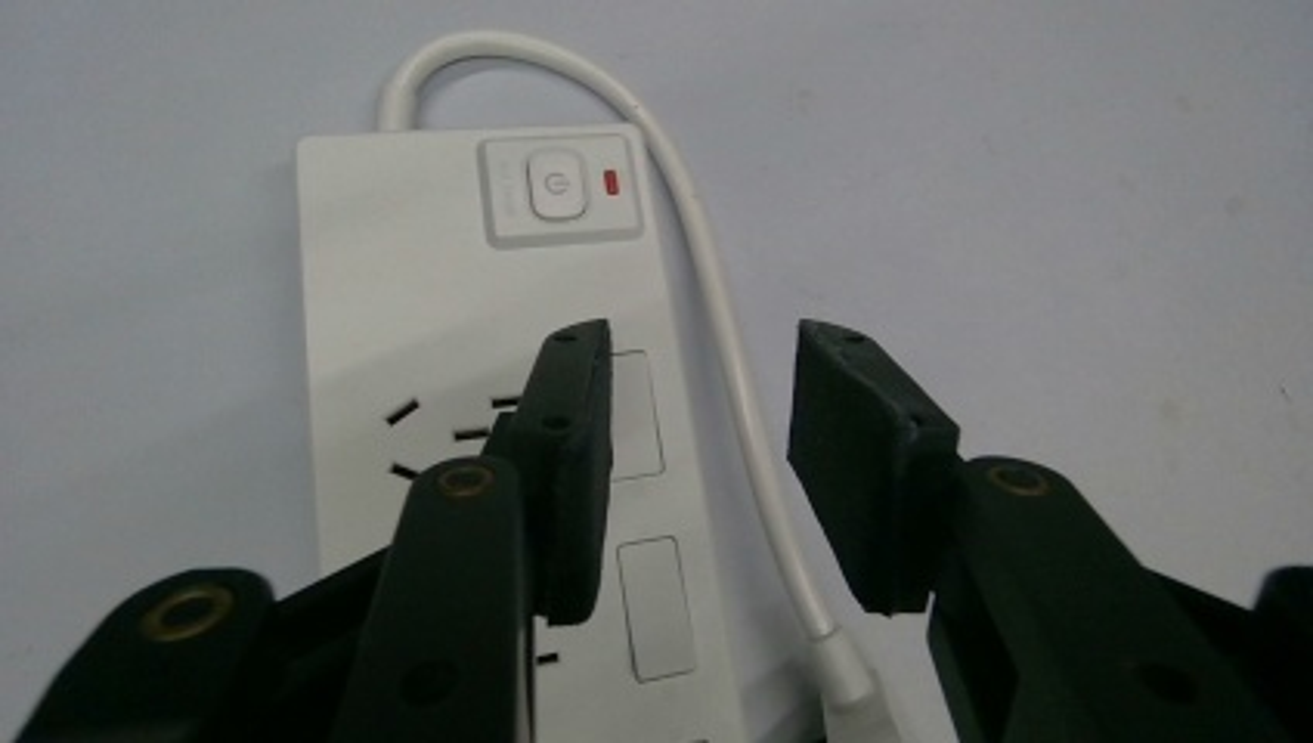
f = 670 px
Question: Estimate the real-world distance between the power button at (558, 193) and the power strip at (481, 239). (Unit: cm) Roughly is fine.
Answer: 2

